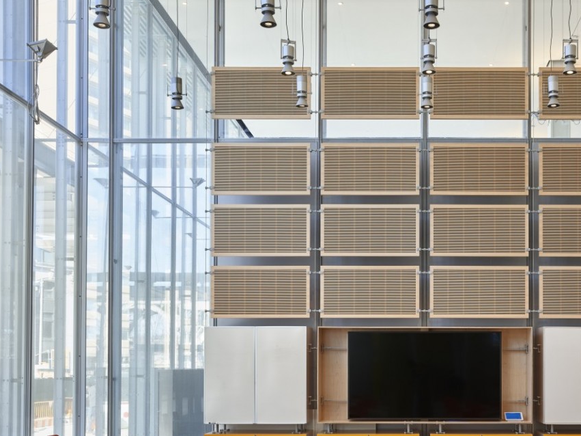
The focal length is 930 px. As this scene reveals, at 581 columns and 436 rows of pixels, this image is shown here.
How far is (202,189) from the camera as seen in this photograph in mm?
12928

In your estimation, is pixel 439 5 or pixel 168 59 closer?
pixel 439 5

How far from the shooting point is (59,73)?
12.1 m

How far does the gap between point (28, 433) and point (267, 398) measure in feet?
9.33

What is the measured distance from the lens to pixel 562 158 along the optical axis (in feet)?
38.5

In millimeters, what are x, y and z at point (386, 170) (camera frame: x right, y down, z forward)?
(1258, -623, 12096)

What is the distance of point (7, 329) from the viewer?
414 inches

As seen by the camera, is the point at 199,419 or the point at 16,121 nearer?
the point at 16,121

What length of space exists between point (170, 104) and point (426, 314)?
15.0ft

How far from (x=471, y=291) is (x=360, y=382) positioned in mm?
1840

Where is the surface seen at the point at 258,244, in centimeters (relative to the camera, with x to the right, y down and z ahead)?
(-40, 34, 1230)

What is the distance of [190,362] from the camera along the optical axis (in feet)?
42.4

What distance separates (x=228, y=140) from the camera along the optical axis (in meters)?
12.7

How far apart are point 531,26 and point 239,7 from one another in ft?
13.1

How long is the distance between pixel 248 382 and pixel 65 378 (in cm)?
225

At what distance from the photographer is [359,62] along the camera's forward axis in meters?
12.5

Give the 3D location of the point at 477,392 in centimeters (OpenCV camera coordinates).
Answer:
(238, 223, 1160)

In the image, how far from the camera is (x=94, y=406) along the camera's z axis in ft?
41.0

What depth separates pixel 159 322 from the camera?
13.0 m

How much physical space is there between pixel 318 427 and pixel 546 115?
5.03m
